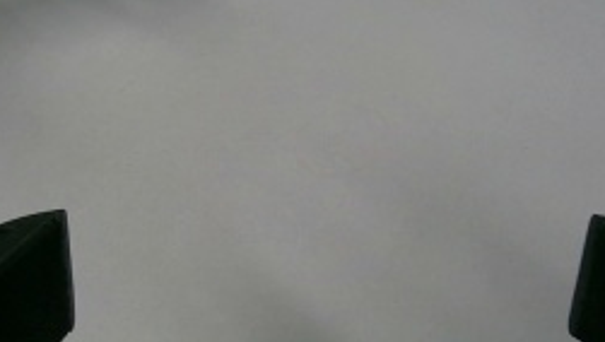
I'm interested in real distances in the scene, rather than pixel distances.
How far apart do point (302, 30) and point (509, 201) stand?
0.143 metres

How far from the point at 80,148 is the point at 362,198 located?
152 millimetres

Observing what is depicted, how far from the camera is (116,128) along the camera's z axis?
26.2cm

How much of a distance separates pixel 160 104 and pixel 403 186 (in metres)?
0.137

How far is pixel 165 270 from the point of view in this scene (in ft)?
0.651

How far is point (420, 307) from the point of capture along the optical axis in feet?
0.540

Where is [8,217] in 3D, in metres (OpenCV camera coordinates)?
(-0.142, 0.023, 0.242)

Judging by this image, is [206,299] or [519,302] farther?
[206,299]

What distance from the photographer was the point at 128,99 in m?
0.276

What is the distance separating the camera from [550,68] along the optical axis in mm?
213

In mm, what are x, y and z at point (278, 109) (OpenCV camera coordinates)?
(-11, -28, 240)

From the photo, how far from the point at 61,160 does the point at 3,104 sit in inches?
3.35

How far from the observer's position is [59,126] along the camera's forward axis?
27.8 centimetres

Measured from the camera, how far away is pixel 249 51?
0.274 meters

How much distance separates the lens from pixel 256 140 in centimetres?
23.1

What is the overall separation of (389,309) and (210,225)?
7.9 centimetres

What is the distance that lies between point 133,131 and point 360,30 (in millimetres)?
123

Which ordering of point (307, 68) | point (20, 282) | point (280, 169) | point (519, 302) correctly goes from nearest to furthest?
point (20, 282), point (519, 302), point (280, 169), point (307, 68)

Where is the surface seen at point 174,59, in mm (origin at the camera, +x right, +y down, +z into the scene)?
(-71, -62, 290)

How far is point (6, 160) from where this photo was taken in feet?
0.889

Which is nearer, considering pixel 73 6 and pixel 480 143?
pixel 480 143

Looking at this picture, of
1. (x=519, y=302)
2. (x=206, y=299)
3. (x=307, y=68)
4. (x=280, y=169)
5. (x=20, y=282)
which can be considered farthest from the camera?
(x=307, y=68)

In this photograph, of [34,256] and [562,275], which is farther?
[562,275]
